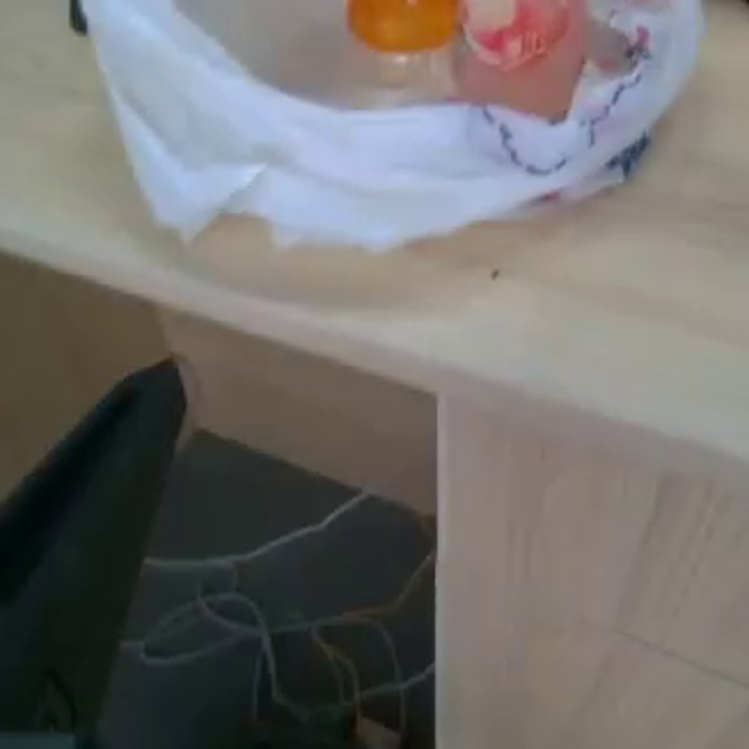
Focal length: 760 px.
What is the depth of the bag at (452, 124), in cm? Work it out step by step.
Actual span ≈ 22.9 cm
Opposite edges: (120, 124), (651, 124)
Span in pixels = 651 - 120 = 531 px
Depth = focal length * actual span / span in pixels = 760 * 22.9 / 531 = 32.8 cm
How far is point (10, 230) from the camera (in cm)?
36.5
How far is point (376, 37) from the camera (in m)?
0.409
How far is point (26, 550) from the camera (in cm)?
8.5
